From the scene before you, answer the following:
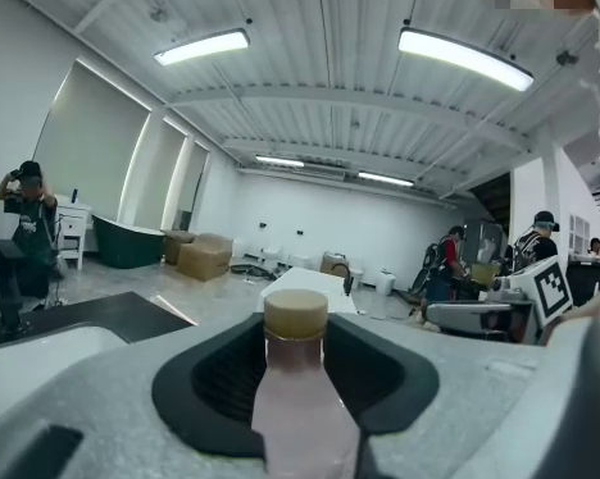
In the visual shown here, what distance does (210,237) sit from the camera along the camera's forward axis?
3.423 metres

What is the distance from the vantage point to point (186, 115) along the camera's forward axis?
2.892 m

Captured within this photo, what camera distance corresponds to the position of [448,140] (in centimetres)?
238.6

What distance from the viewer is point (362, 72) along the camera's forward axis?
1636 millimetres

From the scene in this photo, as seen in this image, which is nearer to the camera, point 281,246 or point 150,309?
point 150,309

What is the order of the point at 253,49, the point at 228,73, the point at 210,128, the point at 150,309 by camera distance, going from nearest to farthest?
the point at 150,309 → the point at 253,49 → the point at 228,73 → the point at 210,128

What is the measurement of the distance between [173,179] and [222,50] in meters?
3.047

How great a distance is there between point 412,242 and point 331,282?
369.1cm

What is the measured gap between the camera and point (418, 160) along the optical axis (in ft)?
10.994

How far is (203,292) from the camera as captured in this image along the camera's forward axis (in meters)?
2.506

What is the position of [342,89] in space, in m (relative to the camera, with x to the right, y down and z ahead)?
(0.551, -1.860, 1.974)

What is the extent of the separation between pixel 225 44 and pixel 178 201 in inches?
141.31

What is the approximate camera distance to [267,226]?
5.515 m

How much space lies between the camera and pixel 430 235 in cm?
478.7

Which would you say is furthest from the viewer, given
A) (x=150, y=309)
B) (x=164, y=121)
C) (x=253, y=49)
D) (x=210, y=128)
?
(x=210, y=128)

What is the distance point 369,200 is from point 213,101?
431.1cm

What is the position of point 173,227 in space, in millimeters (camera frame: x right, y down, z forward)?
(-2911, -234, 3995)

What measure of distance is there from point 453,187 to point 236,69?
4.636m

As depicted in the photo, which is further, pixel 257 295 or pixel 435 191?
pixel 435 191

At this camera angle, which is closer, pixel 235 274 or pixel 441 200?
pixel 235 274

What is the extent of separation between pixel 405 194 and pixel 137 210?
6009 millimetres

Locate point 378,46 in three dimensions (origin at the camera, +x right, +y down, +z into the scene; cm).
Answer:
(76.6, -178.7, 124.1)

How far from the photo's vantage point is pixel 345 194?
5133 mm
